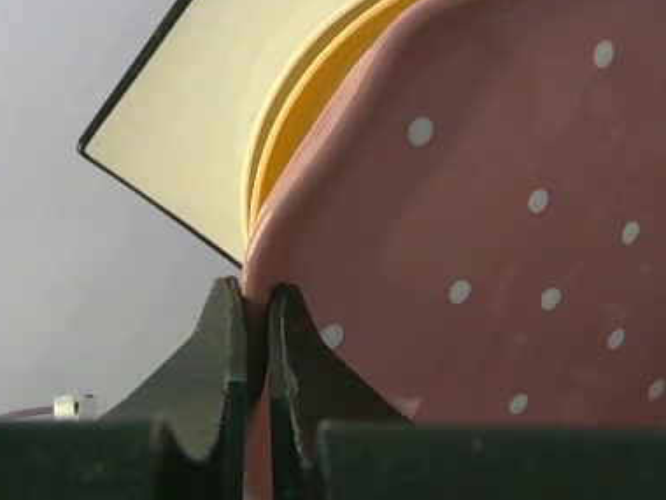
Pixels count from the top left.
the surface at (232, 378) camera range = 8.8 centimeters
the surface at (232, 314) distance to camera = 11.2 centimeters
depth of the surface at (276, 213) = 13.2 centimeters
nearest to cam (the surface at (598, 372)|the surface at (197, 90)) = the surface at (598, 372)
